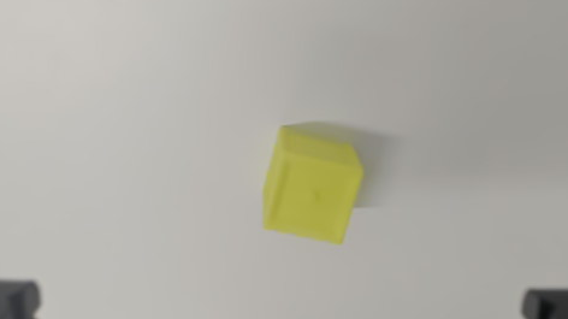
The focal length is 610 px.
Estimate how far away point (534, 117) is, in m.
0.43
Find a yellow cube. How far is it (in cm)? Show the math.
Location: (315, 173)
Endpoints: (299, 234), (324, 139)
Apparent size = sqrt((324 - 299)**2 + (234 - 139)**2) = 98 px
Physical size ~ 6.7 cm
Distance from the camera = focal length * physical size / apparent size = 610 * 6.7 / 98 = 41.7 cm
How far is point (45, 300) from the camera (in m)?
0.46
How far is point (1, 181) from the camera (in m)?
0.43
